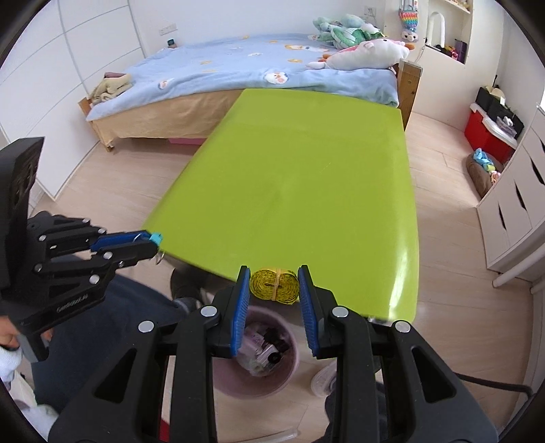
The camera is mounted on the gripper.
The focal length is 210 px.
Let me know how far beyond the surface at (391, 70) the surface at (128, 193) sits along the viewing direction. 45.3 cm.
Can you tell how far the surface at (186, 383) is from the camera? 4.3 cm.
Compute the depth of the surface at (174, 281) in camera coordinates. 60.6 cm.
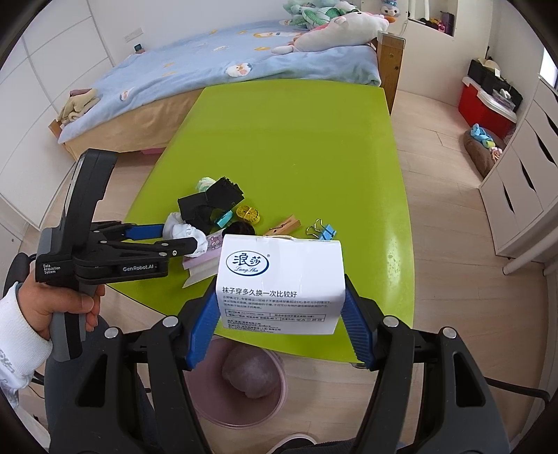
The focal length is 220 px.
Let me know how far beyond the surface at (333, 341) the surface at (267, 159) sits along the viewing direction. 13.6 cm.
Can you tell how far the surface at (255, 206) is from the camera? 28.6 cm.
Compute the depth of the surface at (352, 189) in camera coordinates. 28.5 cm.
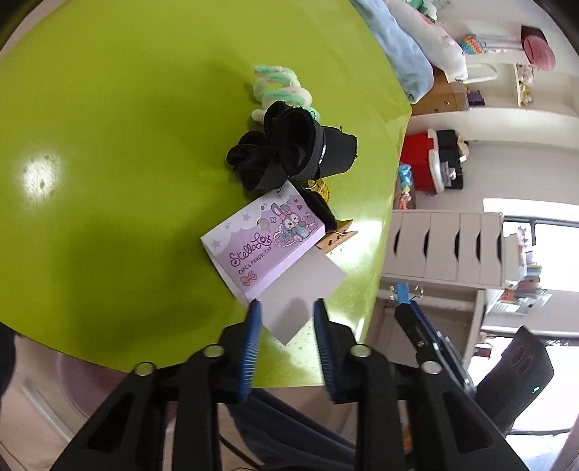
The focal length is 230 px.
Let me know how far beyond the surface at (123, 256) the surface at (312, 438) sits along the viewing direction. 16.1 cm.
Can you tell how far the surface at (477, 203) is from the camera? 127.3 cm.
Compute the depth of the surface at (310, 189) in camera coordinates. 16.2 cm.
